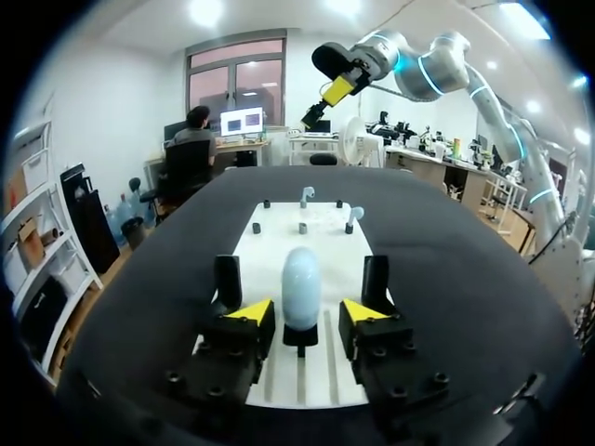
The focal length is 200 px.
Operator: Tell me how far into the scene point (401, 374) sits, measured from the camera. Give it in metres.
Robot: 0.047 m
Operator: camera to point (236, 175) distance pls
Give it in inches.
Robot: 21.7 in
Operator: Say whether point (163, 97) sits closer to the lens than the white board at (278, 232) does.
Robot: no
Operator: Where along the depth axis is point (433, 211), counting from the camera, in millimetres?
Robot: 342 mm
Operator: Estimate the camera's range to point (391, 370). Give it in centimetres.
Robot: 5.0 cm
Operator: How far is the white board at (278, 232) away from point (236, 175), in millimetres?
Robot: 383 mm
